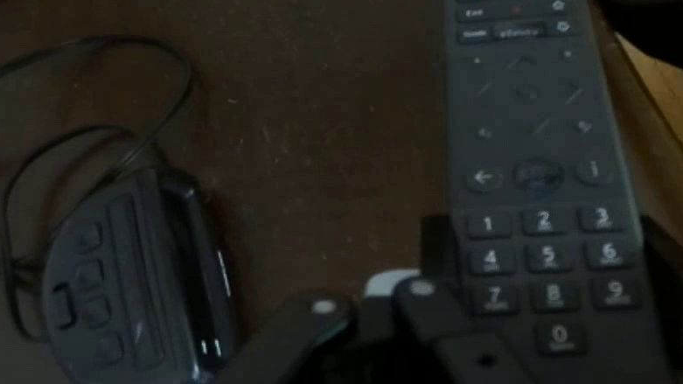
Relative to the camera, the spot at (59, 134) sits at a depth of 34.4 cm.
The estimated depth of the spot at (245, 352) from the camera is 10.7 cm.
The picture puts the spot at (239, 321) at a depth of 27.8 cm.
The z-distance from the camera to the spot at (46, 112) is 35.1 cm.
